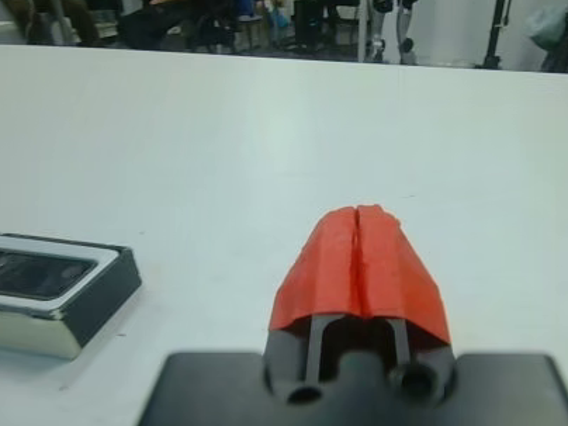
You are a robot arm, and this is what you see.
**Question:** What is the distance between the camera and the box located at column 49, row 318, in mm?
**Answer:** about 162 mm

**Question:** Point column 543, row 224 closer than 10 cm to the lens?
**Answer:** no

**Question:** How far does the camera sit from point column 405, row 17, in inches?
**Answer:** about 88 in

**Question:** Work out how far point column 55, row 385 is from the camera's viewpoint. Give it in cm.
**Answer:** about 16 cm

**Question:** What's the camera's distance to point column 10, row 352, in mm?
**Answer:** about 176 mm

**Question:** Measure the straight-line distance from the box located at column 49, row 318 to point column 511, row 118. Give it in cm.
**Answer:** about 40 cm

